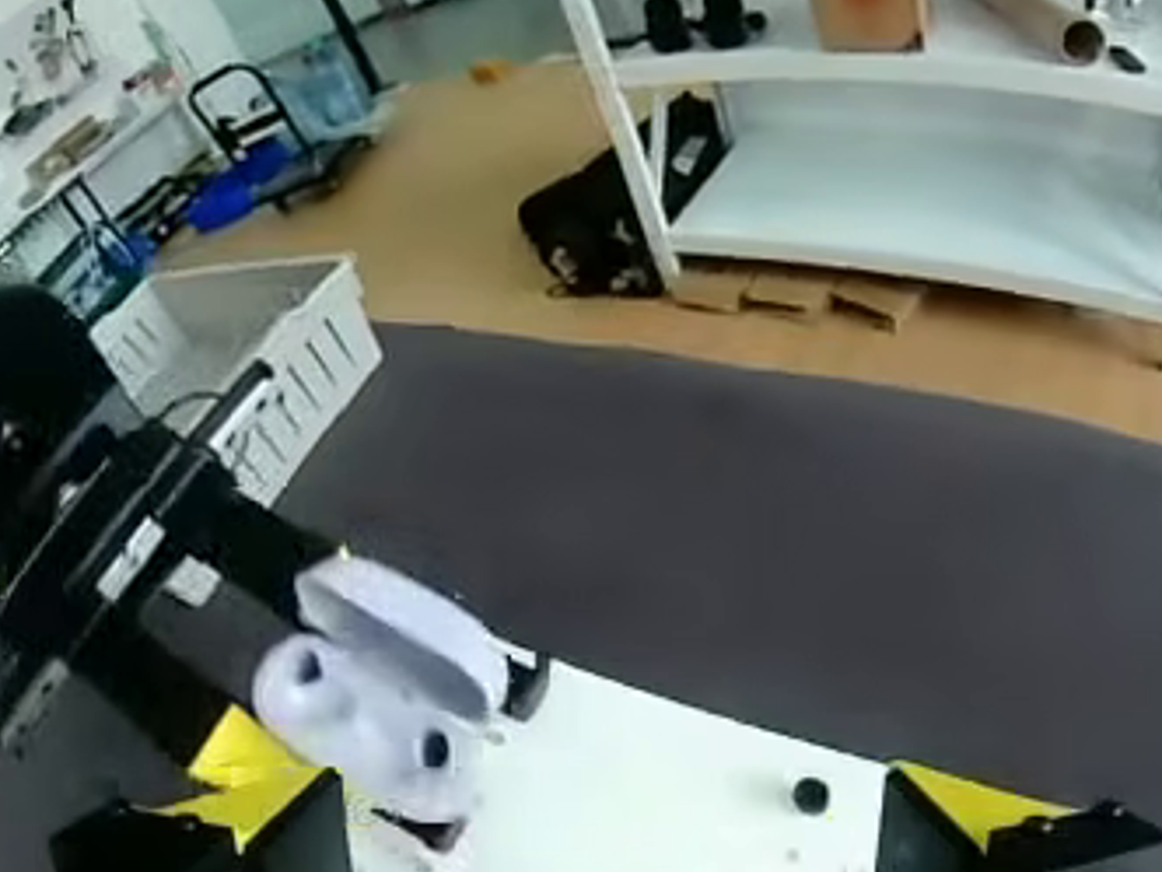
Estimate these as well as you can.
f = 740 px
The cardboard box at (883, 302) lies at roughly 141.6 cm from the camera.
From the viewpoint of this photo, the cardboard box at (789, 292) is 150.8 cm away.
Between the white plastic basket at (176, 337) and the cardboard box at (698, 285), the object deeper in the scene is the cardboard box.
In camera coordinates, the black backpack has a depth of 163.5 cm.
